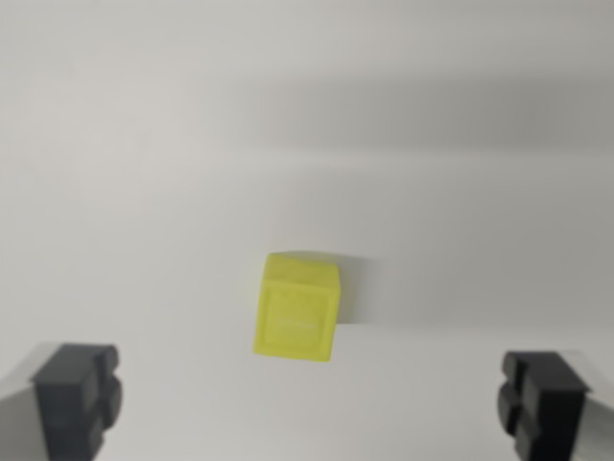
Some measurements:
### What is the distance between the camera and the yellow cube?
That's 32.4cm.

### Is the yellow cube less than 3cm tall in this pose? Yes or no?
No.

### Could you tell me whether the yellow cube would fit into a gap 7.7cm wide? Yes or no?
Yes.

